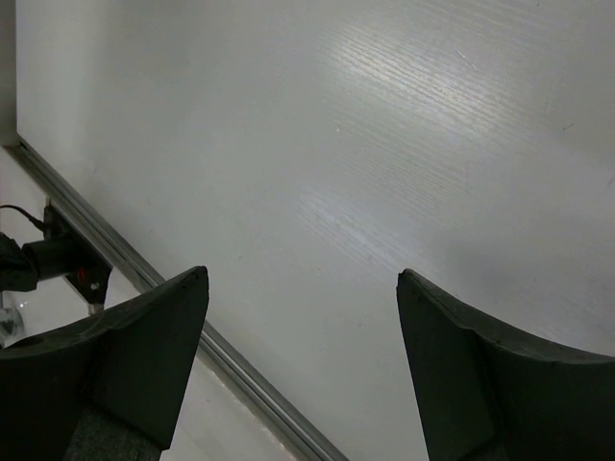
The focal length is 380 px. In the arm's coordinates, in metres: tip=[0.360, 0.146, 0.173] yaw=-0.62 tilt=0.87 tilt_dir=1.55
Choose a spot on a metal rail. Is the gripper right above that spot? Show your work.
Metal rail: pixel (306, 439)
Where the gripper would land: (426, 221)
Gap right in the picture ≈ -0.118 m
Gap up in the picture ≈ -0.246 m
Picture right, in the arm's axes = (cos(yaw), sin(yaw)) = (cos(-0.62), sin(-0.62)) = (0.814, -0.581)
Picture up, in the arm's axes = (-sin(yaw), cos(yaw)) = (0.581, 0.814)
Move = gap right * picture right + gap up * picture up = -0.118 * (0.814, -0.581) + (-0.246) * (0.581, 0.814) = (-0.239, -0.132) m
Target = tip + move = (0.360, 0.146) + (-0.239, -0.132) = (0.121, 0.014) m
Distance to move = sqrt((-0.239)^2 + (-0.132)^2) = 0.273 m
Lined up (within 0.02 m)? 0.273 >= 0.02, so no
